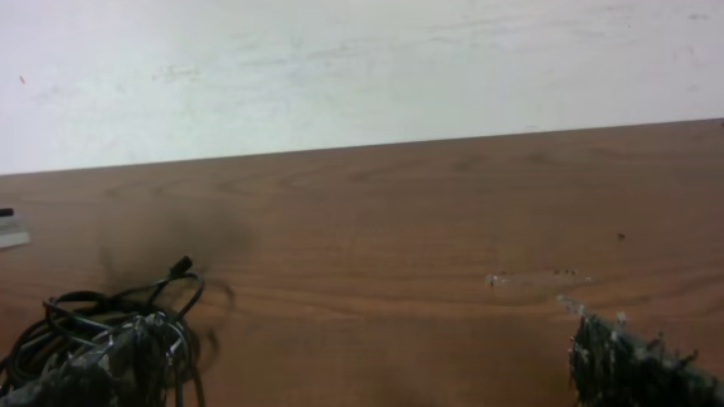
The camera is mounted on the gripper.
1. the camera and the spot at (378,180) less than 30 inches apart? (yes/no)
yes
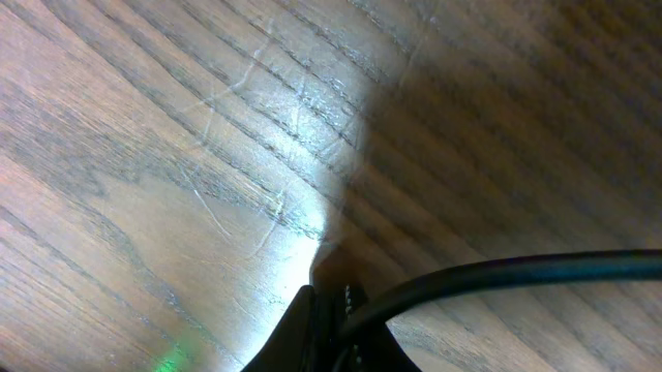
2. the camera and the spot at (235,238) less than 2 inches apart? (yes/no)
no
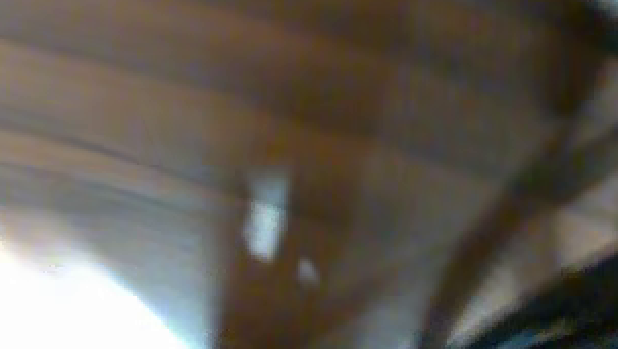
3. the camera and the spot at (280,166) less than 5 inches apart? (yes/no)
yes
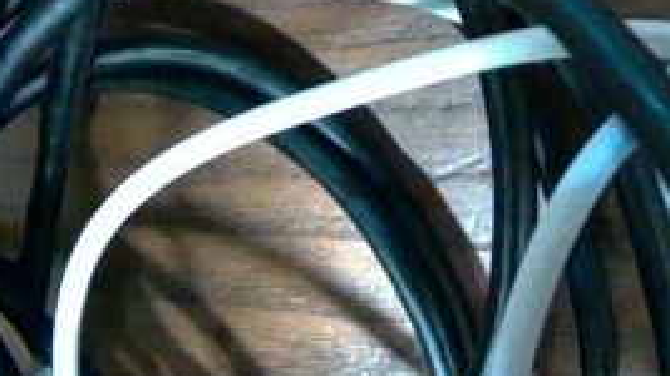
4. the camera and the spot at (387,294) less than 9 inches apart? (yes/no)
yes
